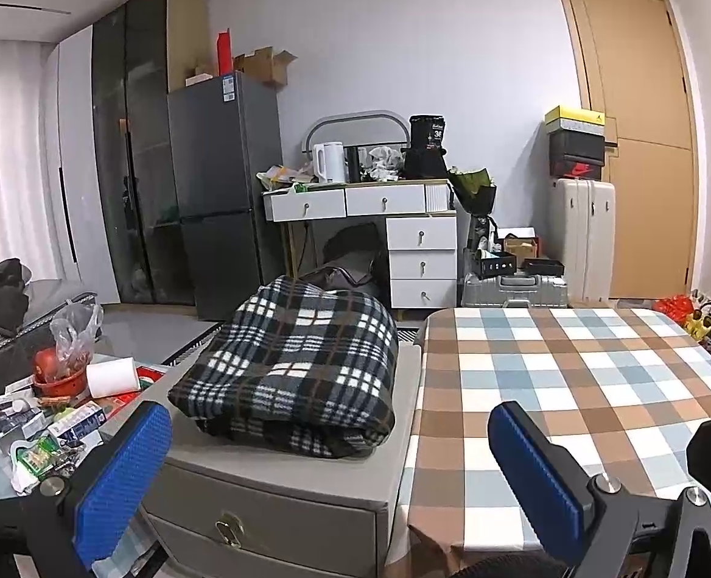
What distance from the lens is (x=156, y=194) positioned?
209.6cm

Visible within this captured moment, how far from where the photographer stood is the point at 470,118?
1.846 m

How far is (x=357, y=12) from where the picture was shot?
5.878 feet

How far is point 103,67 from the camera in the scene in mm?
1918

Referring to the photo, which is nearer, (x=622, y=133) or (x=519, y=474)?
(x=519, y=474)

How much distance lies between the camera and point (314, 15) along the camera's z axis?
6.099 feet

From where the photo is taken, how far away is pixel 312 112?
6.784ft

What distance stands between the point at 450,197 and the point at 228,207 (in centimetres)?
112.2

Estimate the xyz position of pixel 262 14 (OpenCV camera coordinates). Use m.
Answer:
(-0.566, -1.807, 1.921)

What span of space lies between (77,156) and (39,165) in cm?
36.2

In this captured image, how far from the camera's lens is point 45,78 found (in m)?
1.929

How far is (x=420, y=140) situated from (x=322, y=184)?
0.511 m

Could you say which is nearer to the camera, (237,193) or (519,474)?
(519,474)

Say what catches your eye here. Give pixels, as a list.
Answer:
- dark plaid garment [293,364]
- grey drawer cabinet [267,499]

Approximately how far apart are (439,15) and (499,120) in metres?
0.708

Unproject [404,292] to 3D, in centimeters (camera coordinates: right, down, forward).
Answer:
(23.6, 1.7, 180.2)

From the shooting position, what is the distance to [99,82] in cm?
196.0
